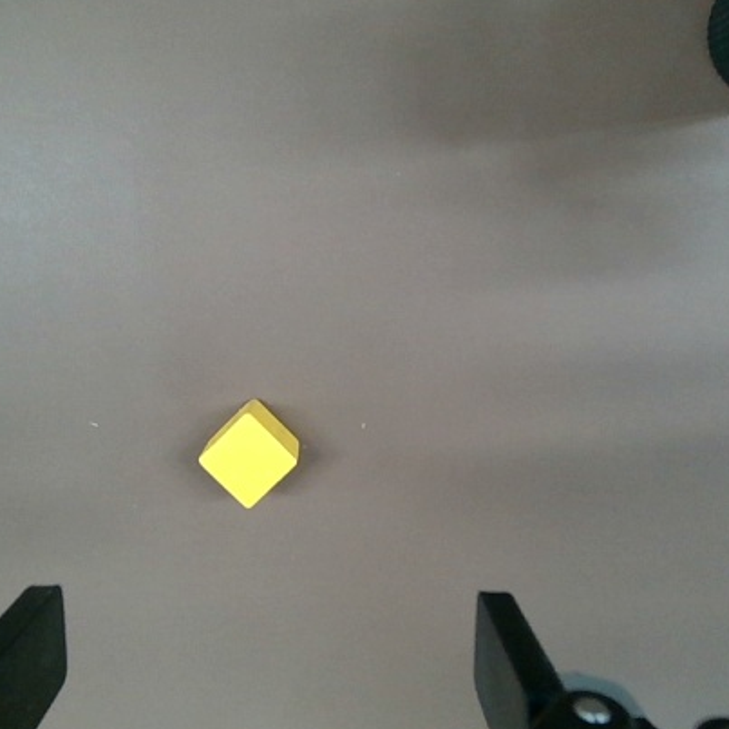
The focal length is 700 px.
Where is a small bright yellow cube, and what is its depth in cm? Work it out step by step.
Location: (252, 451)
Edge pixels: (224, 427), (279, 482)
Size in the image = sqrt((279 - 224)^2 + (482 - 427)^2) = 78 px
True size: about 5.2 cm
Depth = focal length * true size / size in the image = 700 * 5.2 / 78 = 46.7 cm
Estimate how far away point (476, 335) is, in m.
0.508
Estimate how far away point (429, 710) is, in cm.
55.1
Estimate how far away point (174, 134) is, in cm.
48.9
